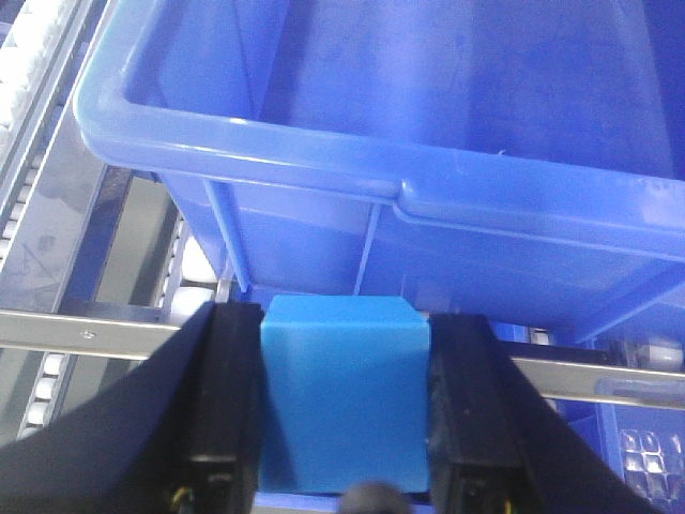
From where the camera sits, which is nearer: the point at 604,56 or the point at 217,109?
the point at 217,109

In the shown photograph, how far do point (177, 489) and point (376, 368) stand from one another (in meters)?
0.04

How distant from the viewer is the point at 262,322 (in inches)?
4.00

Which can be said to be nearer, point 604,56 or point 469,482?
point 469,482

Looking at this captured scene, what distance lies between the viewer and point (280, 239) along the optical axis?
0.26 meters

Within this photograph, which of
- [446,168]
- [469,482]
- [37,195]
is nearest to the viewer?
[469,482]

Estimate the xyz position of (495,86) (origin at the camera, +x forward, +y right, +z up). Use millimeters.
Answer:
(420, 131, 114)

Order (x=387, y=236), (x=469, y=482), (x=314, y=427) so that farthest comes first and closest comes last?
(x=387, y=236) → (x=314, y=427) → (x=469, y=482)

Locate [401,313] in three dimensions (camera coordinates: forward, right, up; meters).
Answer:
(0.108, 0.015, -0.017)

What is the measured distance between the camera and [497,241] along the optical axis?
8.85 inches

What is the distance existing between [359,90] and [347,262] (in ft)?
0.61

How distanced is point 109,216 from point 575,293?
27.5 centimetres

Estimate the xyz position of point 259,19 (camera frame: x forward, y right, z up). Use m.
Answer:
(0.361, -0.047, 0.143)

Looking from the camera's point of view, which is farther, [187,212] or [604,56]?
[604,56]

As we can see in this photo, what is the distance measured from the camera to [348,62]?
42.4 centimetres

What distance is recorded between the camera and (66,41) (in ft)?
1.40

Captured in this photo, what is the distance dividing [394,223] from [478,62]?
265mm

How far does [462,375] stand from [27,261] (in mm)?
289

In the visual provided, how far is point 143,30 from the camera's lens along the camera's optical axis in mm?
200

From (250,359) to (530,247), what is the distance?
0.17m

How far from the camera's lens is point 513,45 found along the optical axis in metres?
0.44

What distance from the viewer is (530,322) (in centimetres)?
32.7

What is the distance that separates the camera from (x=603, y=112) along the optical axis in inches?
16.31
